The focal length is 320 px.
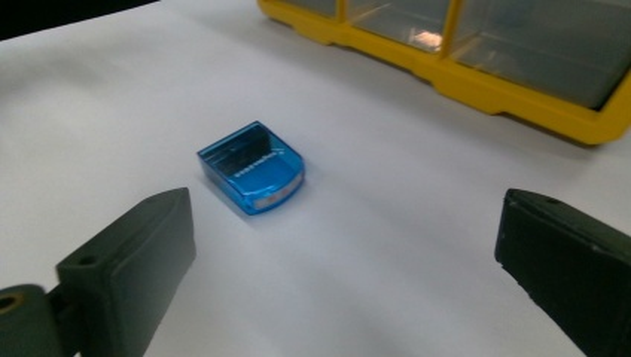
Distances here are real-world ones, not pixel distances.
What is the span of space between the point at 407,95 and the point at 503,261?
218 mm

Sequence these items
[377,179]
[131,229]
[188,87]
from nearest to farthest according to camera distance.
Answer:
1. [131,229]
2. [377,179]
3. [188,87]

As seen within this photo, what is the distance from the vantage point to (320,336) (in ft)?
0.491

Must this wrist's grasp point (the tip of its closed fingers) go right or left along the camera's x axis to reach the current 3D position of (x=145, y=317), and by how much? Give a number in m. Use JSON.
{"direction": "left", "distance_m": 0.044}

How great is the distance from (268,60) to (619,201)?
1.016ft

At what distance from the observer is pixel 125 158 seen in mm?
241

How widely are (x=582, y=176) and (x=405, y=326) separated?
0.537 ft

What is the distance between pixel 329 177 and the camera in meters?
0.220

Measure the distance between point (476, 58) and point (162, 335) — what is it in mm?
287

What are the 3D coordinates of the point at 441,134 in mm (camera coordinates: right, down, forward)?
(97, -33, 247)

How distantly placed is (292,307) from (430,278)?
7.2 centimetres

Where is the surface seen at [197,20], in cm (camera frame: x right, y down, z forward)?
(-15.7, -21.1, 42.9)

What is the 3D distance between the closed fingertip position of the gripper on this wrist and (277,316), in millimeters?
80

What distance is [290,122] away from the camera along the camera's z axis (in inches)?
10.37

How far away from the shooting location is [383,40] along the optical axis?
30.9 cm

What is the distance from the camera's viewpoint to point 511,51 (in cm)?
24.0

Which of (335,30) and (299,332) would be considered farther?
(335,30)

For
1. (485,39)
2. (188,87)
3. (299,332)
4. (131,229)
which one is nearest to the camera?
(131,229)

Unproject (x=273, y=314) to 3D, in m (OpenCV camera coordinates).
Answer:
(-0.020, 0.067, 0.158)

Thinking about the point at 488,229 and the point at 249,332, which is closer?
the point at 249,332

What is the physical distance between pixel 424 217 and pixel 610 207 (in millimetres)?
113

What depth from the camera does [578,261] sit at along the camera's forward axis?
0.225 feet

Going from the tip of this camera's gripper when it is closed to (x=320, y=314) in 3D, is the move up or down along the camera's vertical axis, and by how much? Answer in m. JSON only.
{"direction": "down", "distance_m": 0.060}

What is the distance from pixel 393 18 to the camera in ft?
0.979

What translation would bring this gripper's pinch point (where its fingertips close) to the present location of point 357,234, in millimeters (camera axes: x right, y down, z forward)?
(16, 26, 75)

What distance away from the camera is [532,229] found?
80mm

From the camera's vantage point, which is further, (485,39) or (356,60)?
(356,60)
